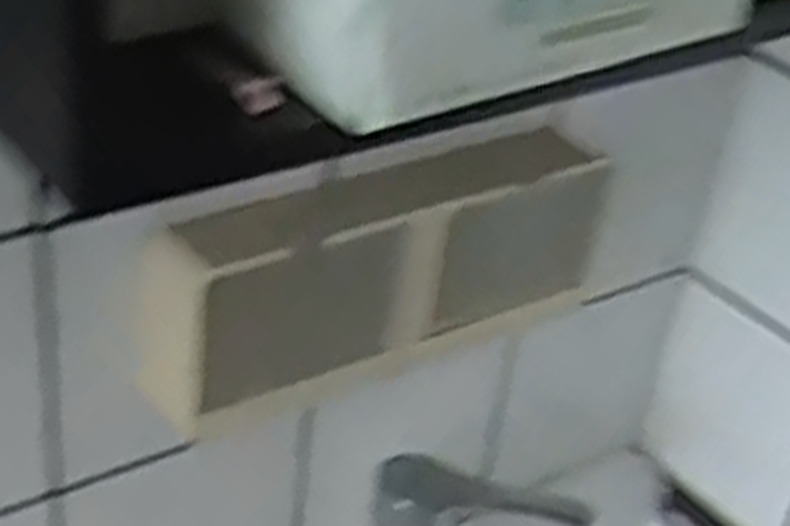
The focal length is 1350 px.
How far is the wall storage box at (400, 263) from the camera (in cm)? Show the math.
Endpoints: (135, 349), (609, 188)
Physical size ≈ 24.7 cm
Size in pixels = √((609 − 135)² + (349 − 188)²) = 501 px
Distance = focal length × physical size ÷ size in pixels = 1350 × 24.7 ÷ 501 = 66.6 cm
